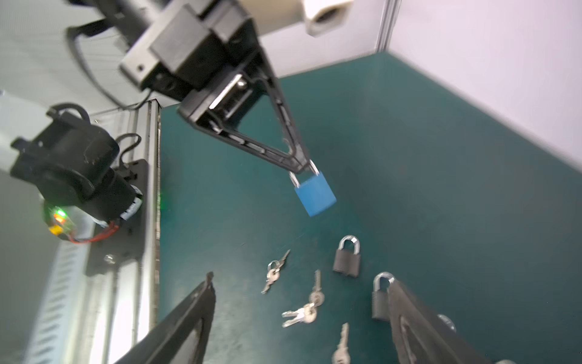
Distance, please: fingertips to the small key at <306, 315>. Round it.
~19 cm.
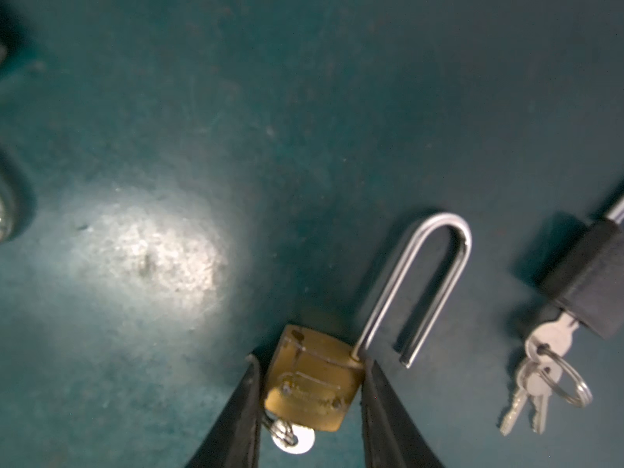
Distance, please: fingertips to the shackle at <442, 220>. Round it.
~7 cm.
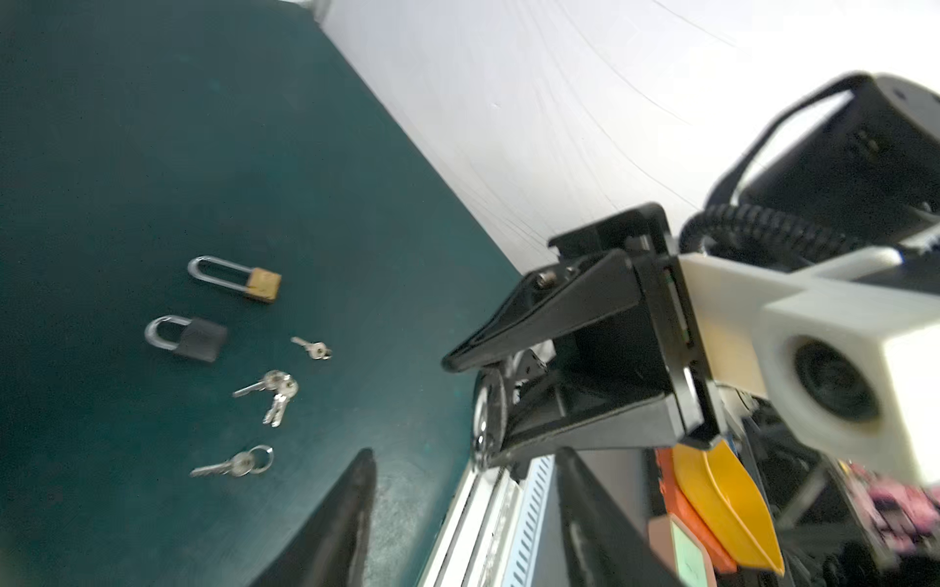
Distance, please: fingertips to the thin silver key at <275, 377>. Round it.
~28 cm.
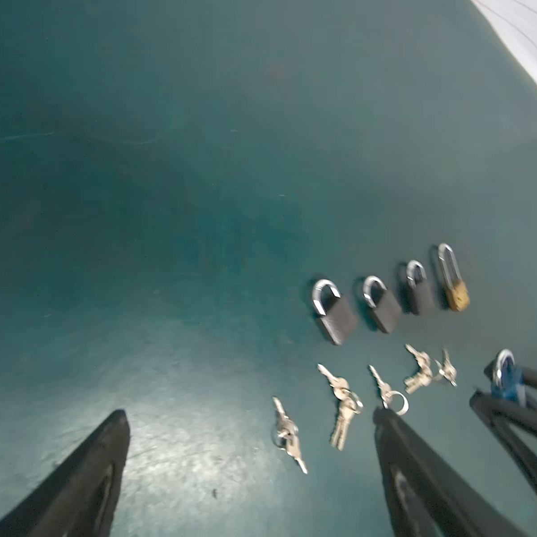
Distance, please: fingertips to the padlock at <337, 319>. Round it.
~18 cm.
